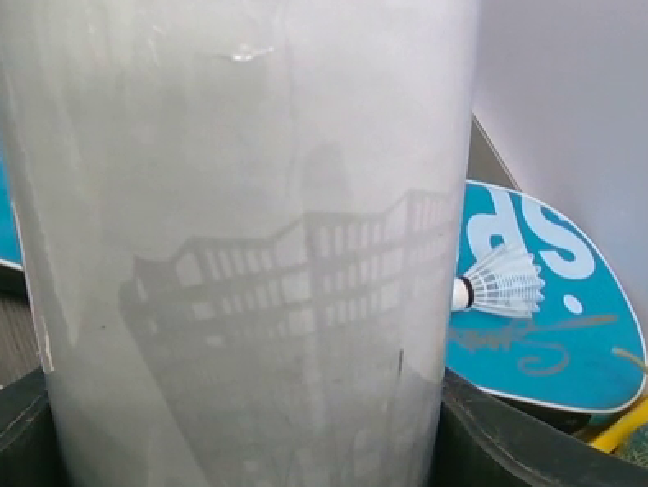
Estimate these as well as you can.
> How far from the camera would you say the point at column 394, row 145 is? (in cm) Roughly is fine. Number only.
7
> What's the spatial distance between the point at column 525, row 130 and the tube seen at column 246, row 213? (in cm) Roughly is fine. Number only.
71
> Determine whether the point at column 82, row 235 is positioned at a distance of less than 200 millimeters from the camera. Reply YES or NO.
YES
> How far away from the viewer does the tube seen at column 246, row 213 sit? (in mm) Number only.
67
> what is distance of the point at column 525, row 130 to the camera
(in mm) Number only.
730
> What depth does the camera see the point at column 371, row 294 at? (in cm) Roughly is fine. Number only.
8
